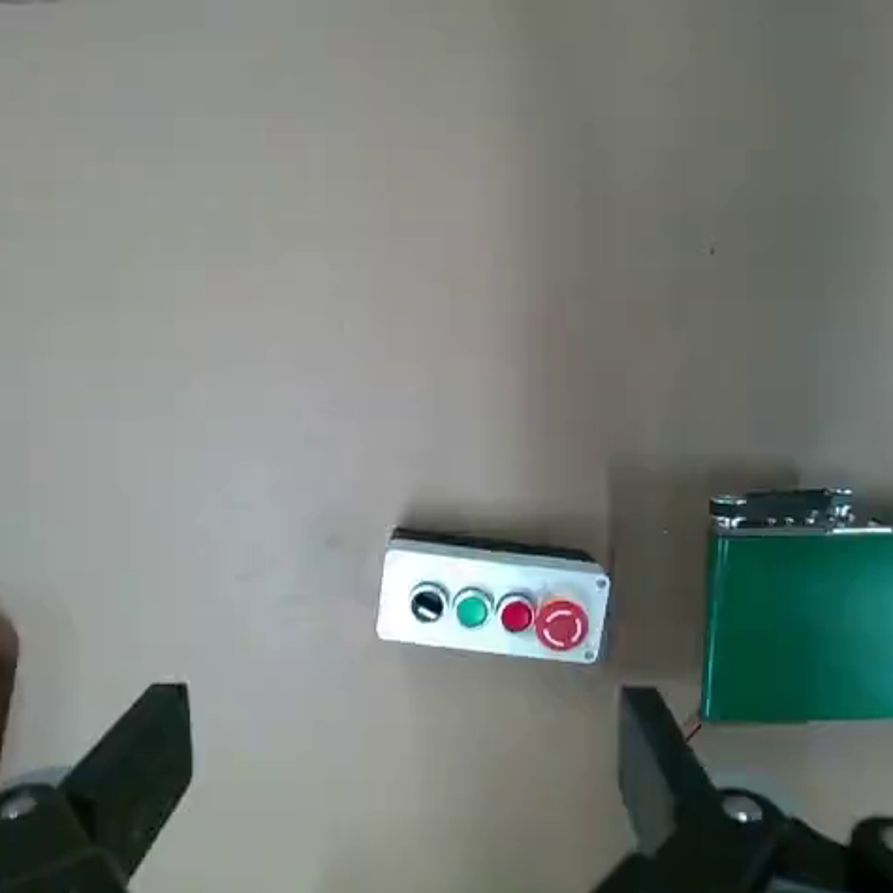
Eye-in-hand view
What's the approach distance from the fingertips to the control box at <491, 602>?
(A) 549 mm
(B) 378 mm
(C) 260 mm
(B) 378 mm
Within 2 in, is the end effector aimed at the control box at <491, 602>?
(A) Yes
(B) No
(B) No
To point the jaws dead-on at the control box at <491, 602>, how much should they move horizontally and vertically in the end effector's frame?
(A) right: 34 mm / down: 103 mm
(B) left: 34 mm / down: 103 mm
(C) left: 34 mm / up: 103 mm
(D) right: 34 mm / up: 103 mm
(A) right: 34 mm / down: 103 mm
